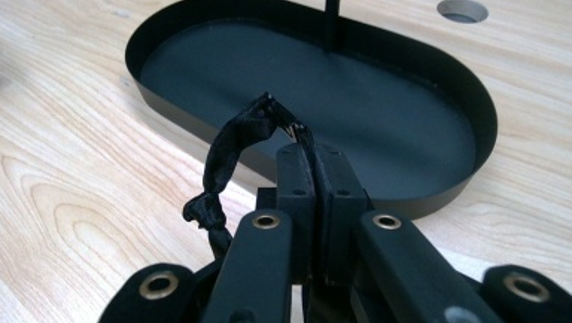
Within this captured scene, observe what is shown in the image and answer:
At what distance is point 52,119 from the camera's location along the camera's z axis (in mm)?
261

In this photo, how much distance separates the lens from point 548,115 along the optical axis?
0.797 feet

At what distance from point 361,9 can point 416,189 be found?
8.83 inches

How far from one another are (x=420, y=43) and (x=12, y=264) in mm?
311

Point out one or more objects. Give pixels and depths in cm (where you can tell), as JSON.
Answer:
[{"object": "black fabric hair tie", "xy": [222, 165]}, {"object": "thin black stand", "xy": [331, 3], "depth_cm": 25.6}, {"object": "black oval tray", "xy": [441, 197], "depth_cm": 18.0}]

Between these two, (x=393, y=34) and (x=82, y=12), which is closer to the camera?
(x=393, y=34)

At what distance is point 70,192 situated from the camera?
0.714 feet

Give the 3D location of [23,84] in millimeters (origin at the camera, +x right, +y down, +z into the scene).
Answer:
(-242, -72, 292)

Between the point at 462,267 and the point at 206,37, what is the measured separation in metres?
0.289

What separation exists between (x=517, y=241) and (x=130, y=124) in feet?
0.905

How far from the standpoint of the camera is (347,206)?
0.078 m

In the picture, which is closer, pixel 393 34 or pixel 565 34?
pixel 393 34

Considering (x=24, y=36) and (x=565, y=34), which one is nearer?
(x=565, y=34)

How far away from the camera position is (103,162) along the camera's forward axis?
9.14 inches

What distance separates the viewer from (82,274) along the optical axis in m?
0.184

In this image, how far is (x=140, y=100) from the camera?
270 mm

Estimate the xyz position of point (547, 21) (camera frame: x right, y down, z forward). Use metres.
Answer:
(0.254, -0.136, 0.315)

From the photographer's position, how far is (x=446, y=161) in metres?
0.218
